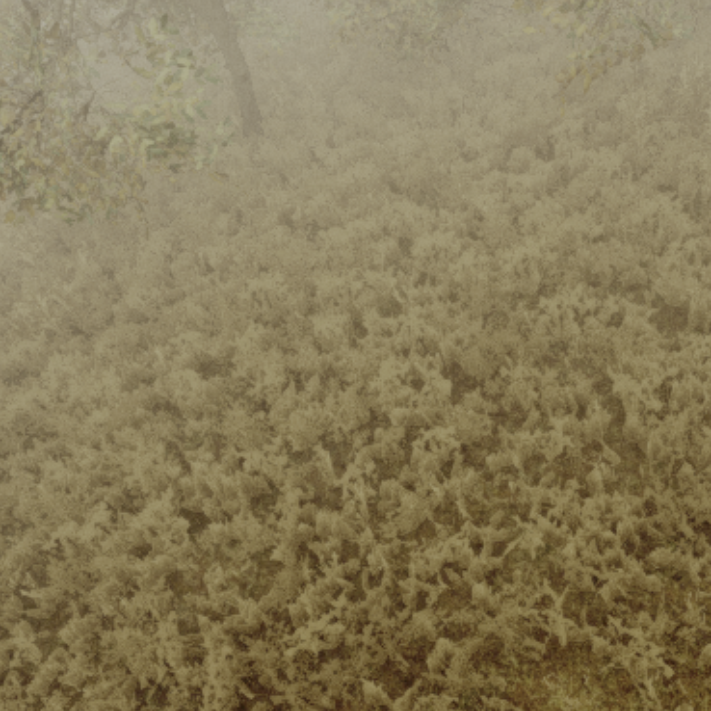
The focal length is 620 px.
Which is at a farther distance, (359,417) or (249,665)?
(359,417)

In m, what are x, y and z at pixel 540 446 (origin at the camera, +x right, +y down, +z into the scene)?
(1.85, 0.89, 6.09)

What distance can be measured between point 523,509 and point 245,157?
762cm

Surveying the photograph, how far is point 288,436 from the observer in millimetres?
6527

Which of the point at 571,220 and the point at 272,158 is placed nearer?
the point at 571,220

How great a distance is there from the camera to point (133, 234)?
10191 millimetres

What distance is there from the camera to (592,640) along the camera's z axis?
4773mm

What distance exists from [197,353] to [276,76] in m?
6.59

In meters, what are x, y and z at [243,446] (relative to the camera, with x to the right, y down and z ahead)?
(-1.18, 0.95, 6.68)

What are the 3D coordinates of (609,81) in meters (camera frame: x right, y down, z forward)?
(3.93, -4.23, 9.19)

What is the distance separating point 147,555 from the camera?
602 centimetres

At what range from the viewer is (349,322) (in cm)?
760

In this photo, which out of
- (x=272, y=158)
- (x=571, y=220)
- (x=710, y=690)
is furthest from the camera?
(x=272, y=158)

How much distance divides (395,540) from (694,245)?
15.8 ft

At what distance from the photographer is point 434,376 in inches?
251

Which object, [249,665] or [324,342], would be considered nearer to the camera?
[249,665]

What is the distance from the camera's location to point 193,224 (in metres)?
9.36

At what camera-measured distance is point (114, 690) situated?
5.32m

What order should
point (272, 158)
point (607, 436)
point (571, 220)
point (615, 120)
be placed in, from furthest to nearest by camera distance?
1. point (272, 158)
2. point (615, 120)
3. point (571, 220)
4. point (607, 436)

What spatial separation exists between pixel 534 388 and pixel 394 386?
1.51 m

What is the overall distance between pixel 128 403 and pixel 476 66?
8786 millimetres

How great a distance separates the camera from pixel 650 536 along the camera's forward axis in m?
5.25

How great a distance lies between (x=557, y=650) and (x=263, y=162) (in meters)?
9.23
